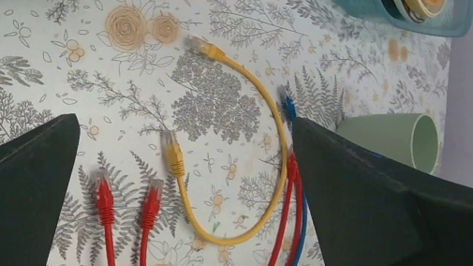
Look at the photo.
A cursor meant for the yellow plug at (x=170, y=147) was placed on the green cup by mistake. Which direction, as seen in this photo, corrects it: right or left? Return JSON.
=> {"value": "left"}
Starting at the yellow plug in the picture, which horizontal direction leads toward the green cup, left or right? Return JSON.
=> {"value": "right"}
